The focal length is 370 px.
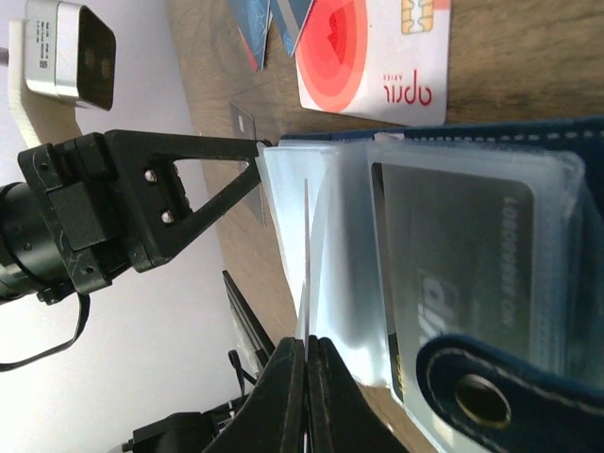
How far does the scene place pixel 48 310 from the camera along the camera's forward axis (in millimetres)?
535

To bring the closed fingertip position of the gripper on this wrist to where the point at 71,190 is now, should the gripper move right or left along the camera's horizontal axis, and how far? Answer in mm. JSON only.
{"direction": "left", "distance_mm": 95}

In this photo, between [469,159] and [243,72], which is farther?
[243,72]

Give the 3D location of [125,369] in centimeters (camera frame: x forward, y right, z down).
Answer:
(61.7, -29.4, 24.2)

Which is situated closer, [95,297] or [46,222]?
[46,222]

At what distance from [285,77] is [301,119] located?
0.022 m

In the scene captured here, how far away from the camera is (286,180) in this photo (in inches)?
5.23

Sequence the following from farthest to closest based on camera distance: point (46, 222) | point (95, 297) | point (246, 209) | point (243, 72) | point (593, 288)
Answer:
1. point (95, 297)
2. point (246, 209)
3. point (243, 72)
4. point (46, 222)
5. point (593, 288)

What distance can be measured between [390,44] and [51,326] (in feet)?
2.056

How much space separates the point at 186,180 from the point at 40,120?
15.21 inches

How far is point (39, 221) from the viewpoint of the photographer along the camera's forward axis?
0.170 metres

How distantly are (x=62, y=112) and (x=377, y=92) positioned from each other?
0.160 meters

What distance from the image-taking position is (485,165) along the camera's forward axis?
0.209 ft

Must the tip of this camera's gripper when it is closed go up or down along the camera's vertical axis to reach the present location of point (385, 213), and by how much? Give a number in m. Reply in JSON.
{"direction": "up", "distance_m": 0.038}

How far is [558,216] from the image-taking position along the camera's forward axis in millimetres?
58

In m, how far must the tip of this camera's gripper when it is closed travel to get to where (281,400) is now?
0.033

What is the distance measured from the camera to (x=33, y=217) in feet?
0.558

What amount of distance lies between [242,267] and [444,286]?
35.9 cm

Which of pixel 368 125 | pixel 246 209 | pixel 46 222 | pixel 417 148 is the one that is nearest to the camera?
pixel 417 148

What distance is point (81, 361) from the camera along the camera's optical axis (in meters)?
0.583

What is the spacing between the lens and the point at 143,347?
2.030 ft

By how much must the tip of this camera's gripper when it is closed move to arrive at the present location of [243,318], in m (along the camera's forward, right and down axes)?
(0.449, -0.086, 0.102)

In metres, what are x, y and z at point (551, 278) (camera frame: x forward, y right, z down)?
(0.061, 0.042, 0.009)

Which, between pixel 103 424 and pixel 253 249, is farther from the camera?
pixel 103 424

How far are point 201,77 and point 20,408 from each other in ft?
1.922

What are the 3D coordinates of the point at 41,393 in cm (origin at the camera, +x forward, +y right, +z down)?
(57.2, -40.7, 26.2)

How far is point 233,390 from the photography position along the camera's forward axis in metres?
0.725
